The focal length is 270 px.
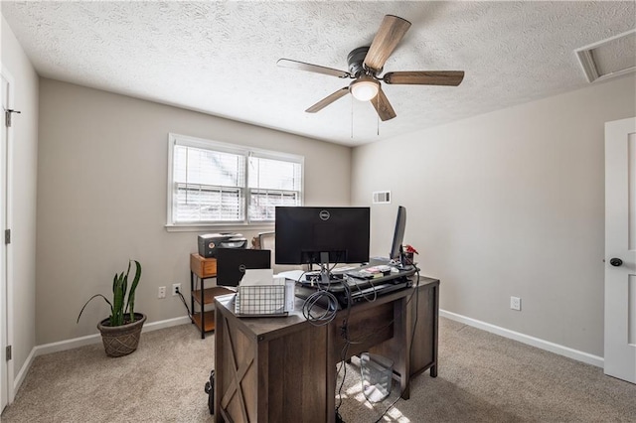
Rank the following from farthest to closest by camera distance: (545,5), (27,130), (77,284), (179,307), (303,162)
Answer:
(303,162) → (179,307) → (77,284) → (27,130) → (545,5)

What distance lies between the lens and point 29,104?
2.13 metres

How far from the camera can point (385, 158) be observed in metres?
4.18

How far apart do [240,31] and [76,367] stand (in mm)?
2870

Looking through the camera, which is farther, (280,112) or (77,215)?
(280,112)

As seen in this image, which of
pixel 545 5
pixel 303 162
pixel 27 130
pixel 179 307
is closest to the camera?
pixel 545 5

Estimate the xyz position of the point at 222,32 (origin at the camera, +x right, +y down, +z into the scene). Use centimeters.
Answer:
(-62, -117, 177)

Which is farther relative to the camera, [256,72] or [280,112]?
[280,112]

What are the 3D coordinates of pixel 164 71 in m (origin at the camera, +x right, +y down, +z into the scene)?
(-1.29, -1.17, 2.29)

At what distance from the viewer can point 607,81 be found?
232 cm

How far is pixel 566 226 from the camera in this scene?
8.34 ft

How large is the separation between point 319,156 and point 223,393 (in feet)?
11.2

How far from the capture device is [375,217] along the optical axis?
4.36 meters

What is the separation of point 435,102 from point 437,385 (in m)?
2.58

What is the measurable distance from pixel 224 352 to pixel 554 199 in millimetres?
3134

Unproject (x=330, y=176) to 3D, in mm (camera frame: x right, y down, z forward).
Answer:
(205, -582, 4500)

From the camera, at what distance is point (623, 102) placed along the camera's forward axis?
7.45 ft

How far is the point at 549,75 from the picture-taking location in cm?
225

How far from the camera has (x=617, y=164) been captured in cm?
218

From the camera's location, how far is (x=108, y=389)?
1950mm

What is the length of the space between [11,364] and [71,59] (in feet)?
7.25

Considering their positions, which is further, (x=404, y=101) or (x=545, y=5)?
(x=404, y=101)

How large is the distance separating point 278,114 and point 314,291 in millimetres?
2347
